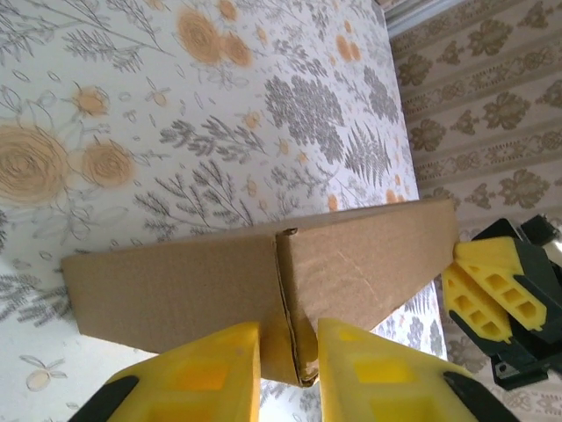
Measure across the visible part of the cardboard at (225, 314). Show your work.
Physical size ≈ 16.7 cm
Edge pixels: (96, 336), (429, 280)
Size in pixels = sqrt((429 - 96)^2 + (336 - 280)^2) = 338 px
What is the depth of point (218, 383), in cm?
7.3
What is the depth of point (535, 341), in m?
0.222
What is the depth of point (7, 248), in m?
0.159
